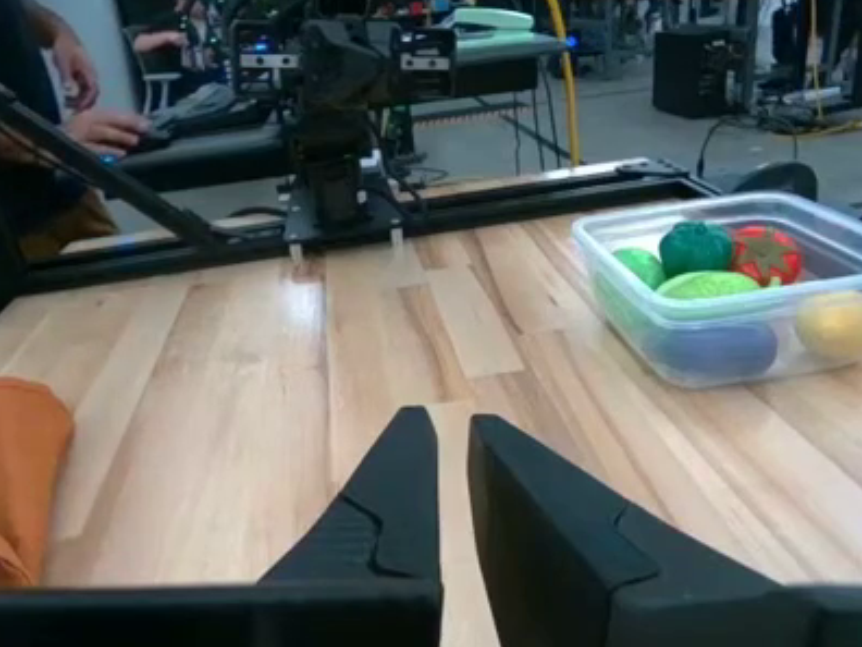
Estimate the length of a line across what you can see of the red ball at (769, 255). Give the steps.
Real size ≈ 4.7 cm
Edges: (734, 255), (802, 255)
Size in pixels = 802 - 734 = 68 px
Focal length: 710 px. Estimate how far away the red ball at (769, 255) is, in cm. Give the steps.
Distance from the camera = focal length * real size / size in pixels = 710 * 4.7 / 68 = 49.1 cm
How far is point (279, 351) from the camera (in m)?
0.559
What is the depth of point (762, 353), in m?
0.413
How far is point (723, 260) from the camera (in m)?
0.486
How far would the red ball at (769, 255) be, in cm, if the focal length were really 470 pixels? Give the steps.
Distance from the camera = focal length * real size / size in pixels = 470 * 4.7 / 68 = 32.5 cm
